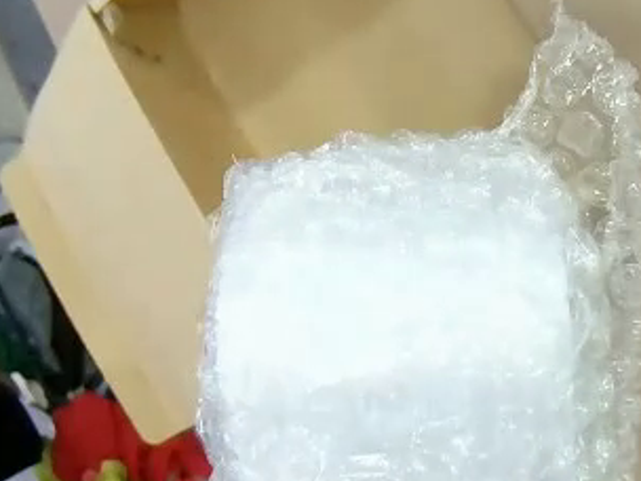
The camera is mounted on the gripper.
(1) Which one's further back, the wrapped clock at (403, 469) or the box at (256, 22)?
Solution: The box is the more distant one.
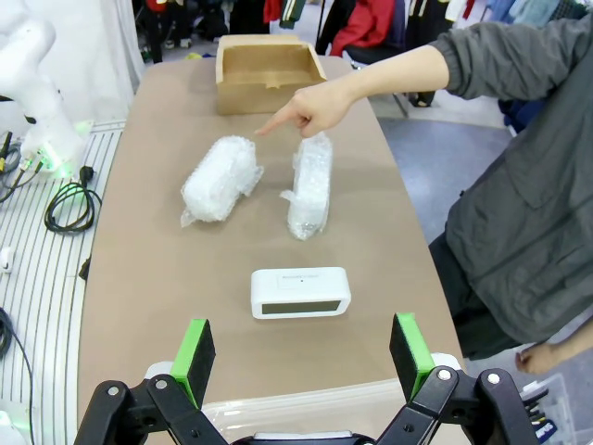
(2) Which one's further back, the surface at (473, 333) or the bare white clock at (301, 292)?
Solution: The surface at (473, 333) is the more distant one.
